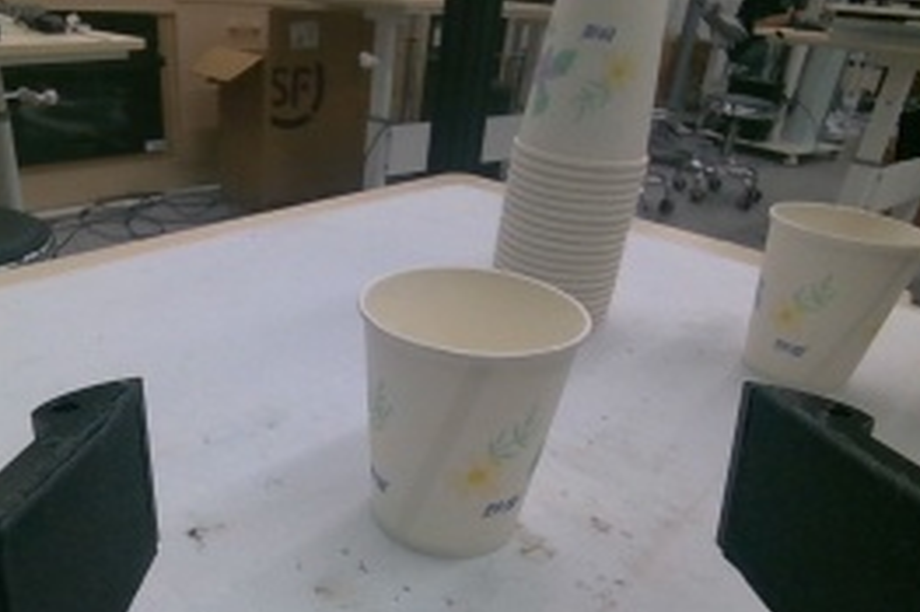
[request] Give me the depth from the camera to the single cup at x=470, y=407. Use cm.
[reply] around 22.2 centimeters
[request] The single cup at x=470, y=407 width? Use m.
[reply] around 0.058 meters
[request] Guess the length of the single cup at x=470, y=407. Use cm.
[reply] around 9.8 centimeters
